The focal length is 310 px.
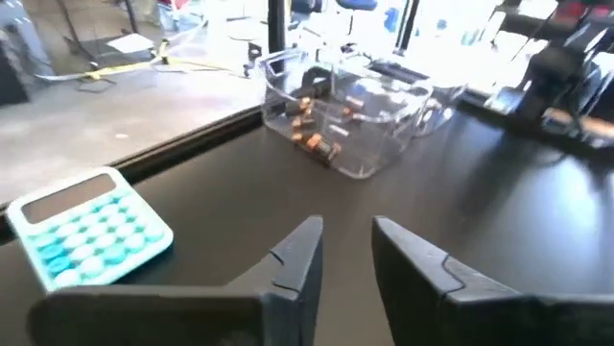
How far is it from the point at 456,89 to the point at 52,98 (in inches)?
117.96

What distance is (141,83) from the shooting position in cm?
274.1

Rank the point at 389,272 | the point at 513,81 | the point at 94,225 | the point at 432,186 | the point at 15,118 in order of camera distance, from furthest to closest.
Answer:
1. the point at 15,118
2. the point at 513,81
3. the point at 432,186
4. the point at 94,225
5. the point at 389,272

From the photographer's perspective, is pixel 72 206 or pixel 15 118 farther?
pixel 15 118

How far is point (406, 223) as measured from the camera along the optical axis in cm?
39.0

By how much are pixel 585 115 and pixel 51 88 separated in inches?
132.65

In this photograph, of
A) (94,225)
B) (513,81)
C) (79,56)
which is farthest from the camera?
(79,56)

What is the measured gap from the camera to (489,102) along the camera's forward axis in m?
0.64

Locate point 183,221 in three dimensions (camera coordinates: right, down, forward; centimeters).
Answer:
(-15.3, 5.4, 37.5)

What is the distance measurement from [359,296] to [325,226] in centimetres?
9.6

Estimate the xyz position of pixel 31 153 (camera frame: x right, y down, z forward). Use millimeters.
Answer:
(-1716, -143, 1891)

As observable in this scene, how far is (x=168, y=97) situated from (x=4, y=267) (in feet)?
8.29

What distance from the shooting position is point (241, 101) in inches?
101.57

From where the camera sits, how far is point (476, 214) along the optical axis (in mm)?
409

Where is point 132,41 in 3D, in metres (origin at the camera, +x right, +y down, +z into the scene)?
(-1.826, -1.387, 3.172)

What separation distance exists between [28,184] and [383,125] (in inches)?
81.08

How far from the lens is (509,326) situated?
0.04 meters

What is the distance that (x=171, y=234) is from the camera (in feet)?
1.14

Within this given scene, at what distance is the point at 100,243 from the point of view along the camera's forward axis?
1.053 ft

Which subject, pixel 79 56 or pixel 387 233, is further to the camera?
pixel 79 56

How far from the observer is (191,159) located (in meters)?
0.47

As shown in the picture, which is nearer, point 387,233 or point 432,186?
point 387,233

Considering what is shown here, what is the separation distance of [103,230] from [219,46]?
3.70m
